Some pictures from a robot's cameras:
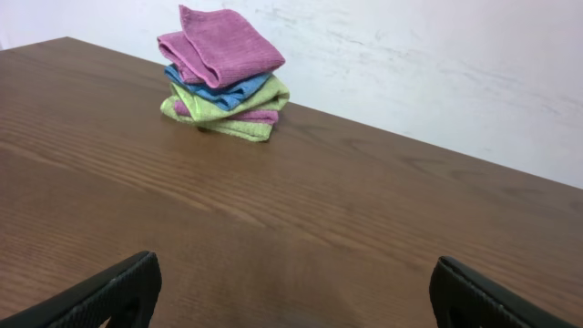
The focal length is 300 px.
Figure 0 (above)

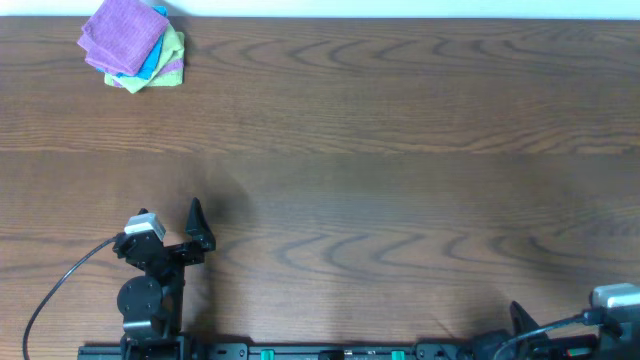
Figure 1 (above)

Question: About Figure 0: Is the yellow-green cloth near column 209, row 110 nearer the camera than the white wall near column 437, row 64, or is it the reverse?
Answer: yellow-green cloth

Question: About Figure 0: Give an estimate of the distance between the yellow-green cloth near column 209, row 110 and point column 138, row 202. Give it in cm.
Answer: 16.1

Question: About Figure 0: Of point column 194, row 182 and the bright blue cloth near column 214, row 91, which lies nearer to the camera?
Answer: point column 194, row 182

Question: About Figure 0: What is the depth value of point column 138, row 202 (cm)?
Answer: 30.5

